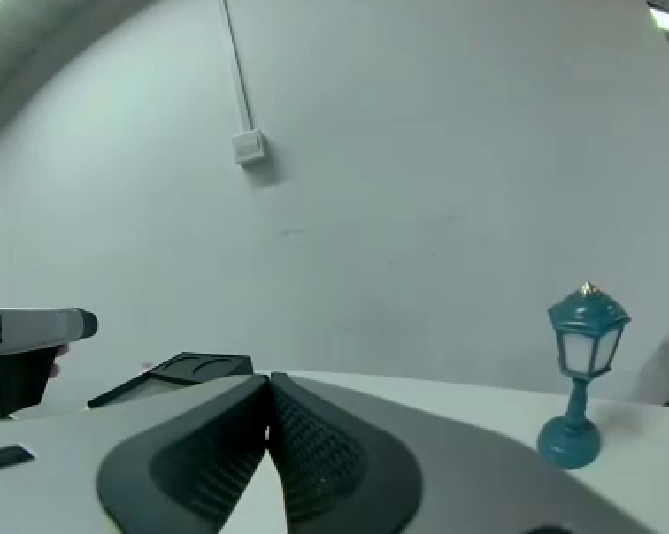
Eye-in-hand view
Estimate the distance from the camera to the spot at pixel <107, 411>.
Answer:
2.3 inches
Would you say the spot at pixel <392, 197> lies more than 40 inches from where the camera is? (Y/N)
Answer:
N
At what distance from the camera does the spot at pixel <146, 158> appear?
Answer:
29.3 inches
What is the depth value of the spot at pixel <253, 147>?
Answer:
26.4 inches
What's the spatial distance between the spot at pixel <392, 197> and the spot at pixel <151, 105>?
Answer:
35.4 inches
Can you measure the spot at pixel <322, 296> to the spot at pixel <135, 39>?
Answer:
50.5 inches
